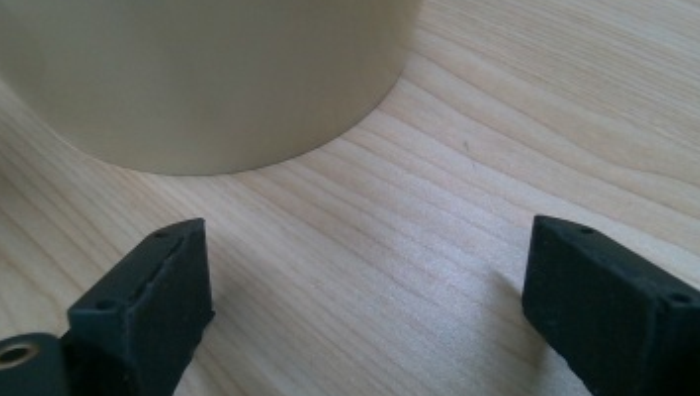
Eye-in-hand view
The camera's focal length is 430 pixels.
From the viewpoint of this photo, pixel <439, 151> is 12.6 centimeters away.
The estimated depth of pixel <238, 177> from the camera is 11.9 centimeters.
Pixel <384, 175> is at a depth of 12.1 centimeters.
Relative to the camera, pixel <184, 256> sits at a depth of 7.6 centimeters.
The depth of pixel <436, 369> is 9.5 centimeters.
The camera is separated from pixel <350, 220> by 11.3 centimeters.
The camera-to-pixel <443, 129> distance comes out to 13.1 centimeters.
